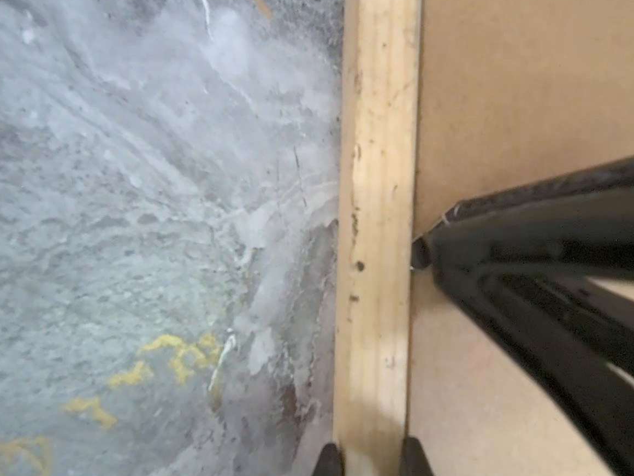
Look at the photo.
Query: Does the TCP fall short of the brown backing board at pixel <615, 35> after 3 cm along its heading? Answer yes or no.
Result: Yes.
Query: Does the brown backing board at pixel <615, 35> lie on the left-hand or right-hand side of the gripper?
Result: right
